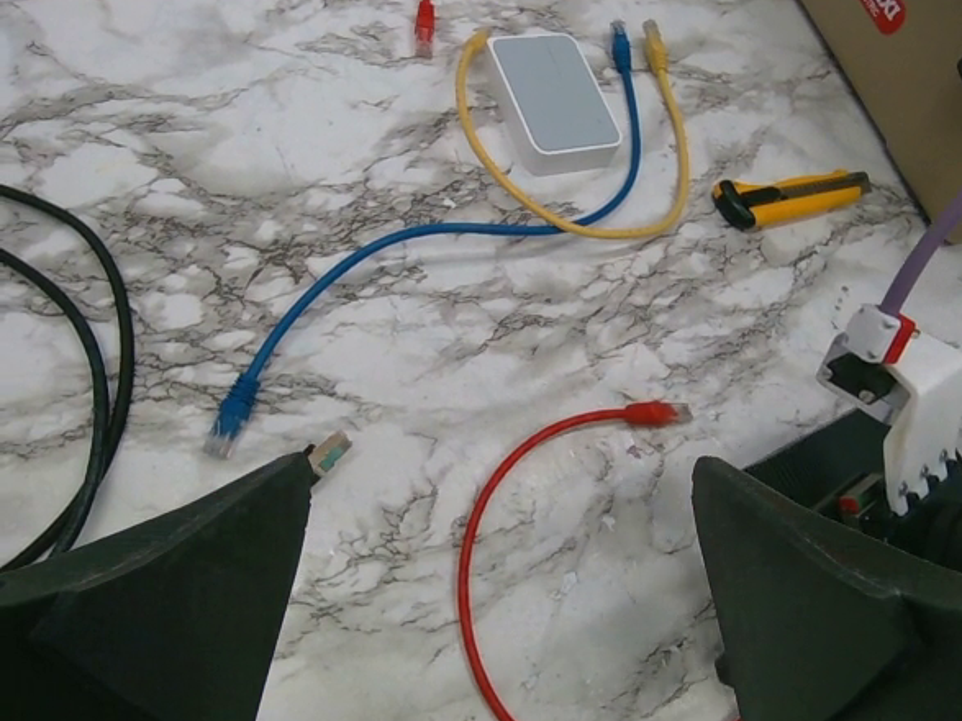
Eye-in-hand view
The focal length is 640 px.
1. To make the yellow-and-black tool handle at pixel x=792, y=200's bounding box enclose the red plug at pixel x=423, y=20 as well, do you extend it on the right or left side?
left
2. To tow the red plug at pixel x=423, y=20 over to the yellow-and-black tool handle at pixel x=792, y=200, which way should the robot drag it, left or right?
right
